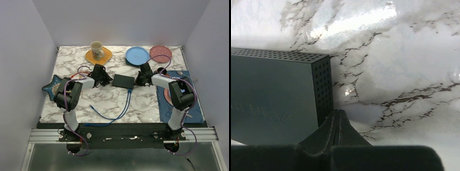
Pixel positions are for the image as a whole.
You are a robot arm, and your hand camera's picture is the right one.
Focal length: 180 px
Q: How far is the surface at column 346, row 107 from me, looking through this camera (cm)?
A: 14.7 centimeters.
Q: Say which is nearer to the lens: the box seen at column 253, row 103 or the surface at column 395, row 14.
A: The surface at column 395, row 14.
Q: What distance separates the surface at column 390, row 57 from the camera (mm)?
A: 117 millimeters.
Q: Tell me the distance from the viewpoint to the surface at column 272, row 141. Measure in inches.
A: 6.4 inches.
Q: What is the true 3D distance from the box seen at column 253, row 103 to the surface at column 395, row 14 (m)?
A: 0.132 meters.
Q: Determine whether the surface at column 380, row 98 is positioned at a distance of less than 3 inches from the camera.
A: Nope.
